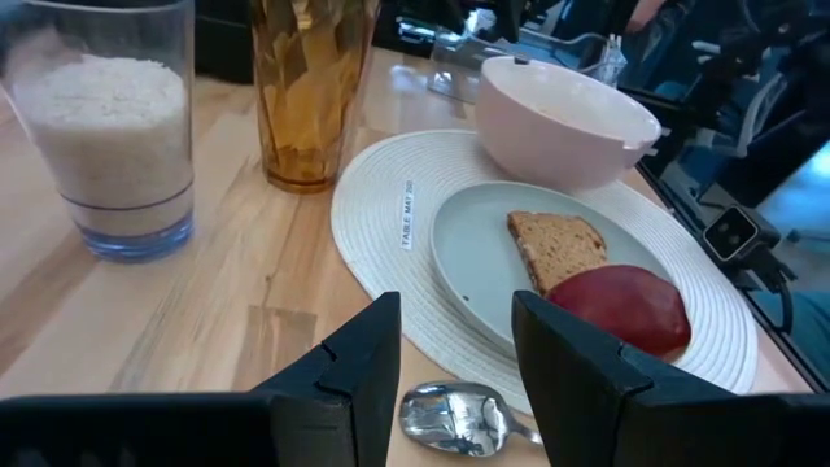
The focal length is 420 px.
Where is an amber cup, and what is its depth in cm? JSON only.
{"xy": [313, 33], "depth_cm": 25.8}
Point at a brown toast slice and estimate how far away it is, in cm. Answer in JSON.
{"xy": [560, 241], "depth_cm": 34.5}
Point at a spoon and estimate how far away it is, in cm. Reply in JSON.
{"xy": [457, 417], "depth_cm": 22.4}
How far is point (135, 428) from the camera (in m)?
0.035
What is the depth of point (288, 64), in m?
0.271
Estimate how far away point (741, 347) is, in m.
0.323
